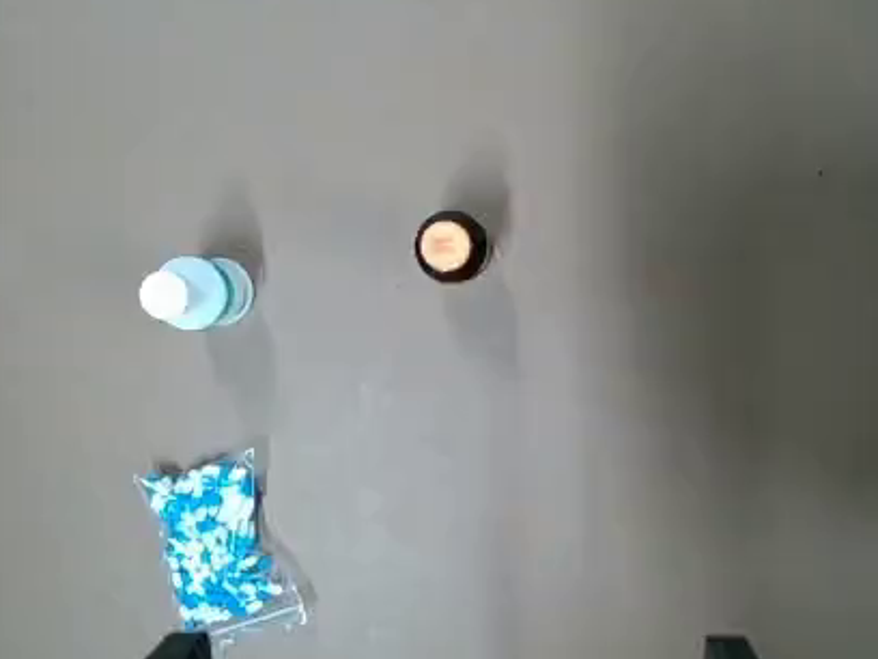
(1) From the wrist camera view, how far is the small white bottle from the fingertips? Answer in cm.
Solution: Around 40.8 cm.
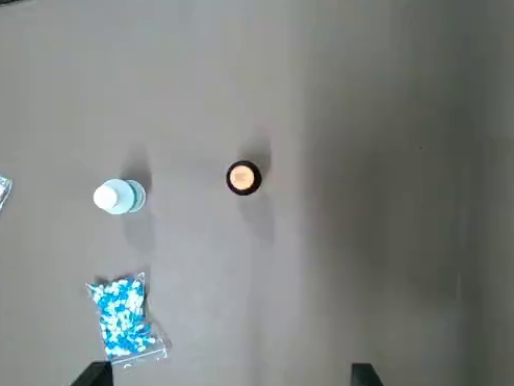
(2) From the wrist camera view, how far is the small white bottle from the fingertips? Answer in cm.
Solution: Around 40.0 cm.
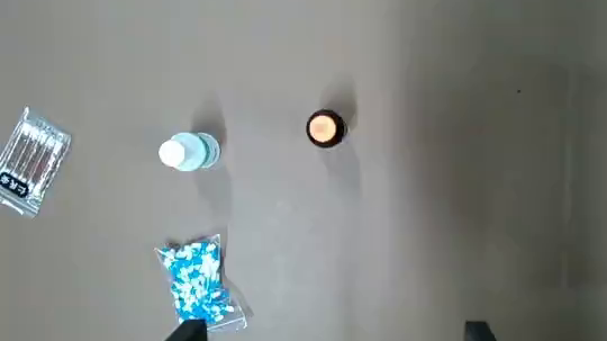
(3) From the wrist camera view, how far is the small white bottle from the fingertips? Answer in cm.
Solution: Around 39.9 cm.
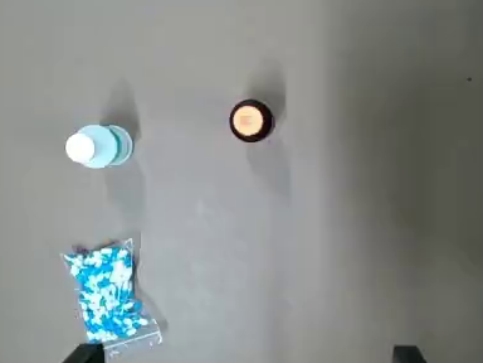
(4) From the wrist camera view, how far is the small white bottle from the fingertips? Answer in cm.
Solution: Around 39.7 cm.
